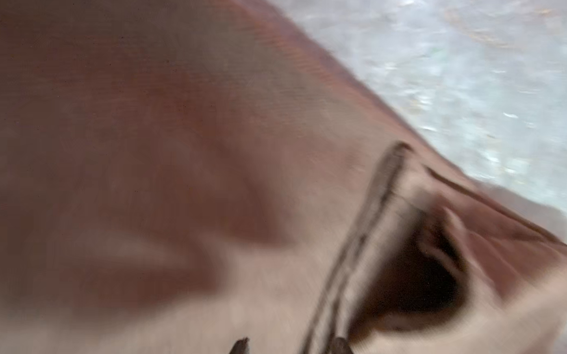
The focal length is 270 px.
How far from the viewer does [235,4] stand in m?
0.095

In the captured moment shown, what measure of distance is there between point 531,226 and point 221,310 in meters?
0.223

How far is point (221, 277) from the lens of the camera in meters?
0.109

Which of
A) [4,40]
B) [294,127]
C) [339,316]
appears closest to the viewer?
[4,40]

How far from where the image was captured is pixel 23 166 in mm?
80

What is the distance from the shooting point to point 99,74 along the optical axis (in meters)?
0.083

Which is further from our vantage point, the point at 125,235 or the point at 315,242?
the point at 315,242

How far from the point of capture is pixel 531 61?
0.568ft

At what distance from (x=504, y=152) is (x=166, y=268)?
8.40 inches

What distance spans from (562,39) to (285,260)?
0.748ft

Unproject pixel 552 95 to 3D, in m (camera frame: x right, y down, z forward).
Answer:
(0.190, -0.053, 0.192)

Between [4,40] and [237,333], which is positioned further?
[237,333]

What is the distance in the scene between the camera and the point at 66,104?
3.21 inches

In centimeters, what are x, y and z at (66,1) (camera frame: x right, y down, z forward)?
(-5.7, -4.3, 7.8)

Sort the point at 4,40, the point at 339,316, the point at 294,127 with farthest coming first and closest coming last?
1. the point at 339,316
2. the point at 294,127
3. the point at 4,40

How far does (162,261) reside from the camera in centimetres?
9.9

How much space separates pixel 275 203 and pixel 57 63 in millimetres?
79

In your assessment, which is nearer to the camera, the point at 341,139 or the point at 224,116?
the point at 224,116

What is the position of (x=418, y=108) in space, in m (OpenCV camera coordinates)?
(0.068, -0.032, 0.140)

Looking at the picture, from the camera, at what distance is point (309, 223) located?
0.123 meters

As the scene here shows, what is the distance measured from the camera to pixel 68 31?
79mm

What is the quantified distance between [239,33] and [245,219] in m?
0.063

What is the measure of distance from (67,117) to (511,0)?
21.4cm
